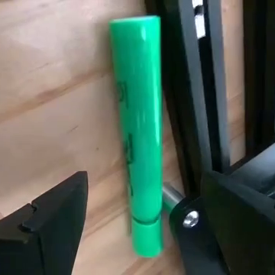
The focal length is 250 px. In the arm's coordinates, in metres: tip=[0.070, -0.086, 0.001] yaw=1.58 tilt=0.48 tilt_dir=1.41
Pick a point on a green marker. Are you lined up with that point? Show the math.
Green marker: at (138, 130)
Where the gripper would land: (143, 174)
Offset right in the image ≈ -0.003 m
Offset up in the image ≈ 0.022 m
Image right, in the arm's axes = (cos(yaw), sin(yaw)) = (cos(1.58), sin(1.58)) = (-0.009, 1.000)
Image up, in the arm's axes = (-sin(yaw), cos(yaw)) = (-1.000, -0.009)
Move = offset right × image right + offset up × image up = -0.003 × (-0.009, 1.000) + 0.022 × (-1.000, -0.009) = (-0.022, -0.003) m
Goal = tip + move = (0.070, -0.086) + (-0.022, -0.003) = (0.048, -0.089) m
Length of the move = √((-0.022)² + (-0.003)²) = 0.022 m
Lined up (within 0.02 m)? 0.022 ≥ 0.02, so no
